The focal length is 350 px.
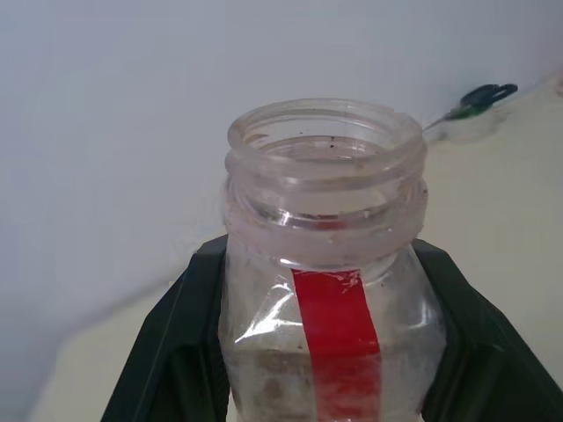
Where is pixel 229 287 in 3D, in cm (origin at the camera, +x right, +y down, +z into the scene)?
(-1.1, 1.5, 7.0)

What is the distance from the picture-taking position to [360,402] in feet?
0.216

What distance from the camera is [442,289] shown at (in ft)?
0.225

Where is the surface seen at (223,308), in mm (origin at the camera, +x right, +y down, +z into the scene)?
(-12, 18, 69)

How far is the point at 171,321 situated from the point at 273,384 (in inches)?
0.87

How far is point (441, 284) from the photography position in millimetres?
70

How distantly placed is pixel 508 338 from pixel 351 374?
0.028 meters

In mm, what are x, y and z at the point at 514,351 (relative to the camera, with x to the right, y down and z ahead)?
(39, 24, 60)

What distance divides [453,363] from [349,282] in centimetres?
2.3

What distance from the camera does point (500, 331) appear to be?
0.204 ft

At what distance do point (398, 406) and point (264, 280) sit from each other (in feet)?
0.117

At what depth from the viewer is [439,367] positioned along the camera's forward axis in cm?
6.5

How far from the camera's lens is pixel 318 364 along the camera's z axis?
0.203ft

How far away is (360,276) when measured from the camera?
0.065 metres

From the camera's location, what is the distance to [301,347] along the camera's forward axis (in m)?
0.061

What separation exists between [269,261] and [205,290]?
14mm

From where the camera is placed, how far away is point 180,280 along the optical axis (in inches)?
2.91

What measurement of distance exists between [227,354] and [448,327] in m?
0.040
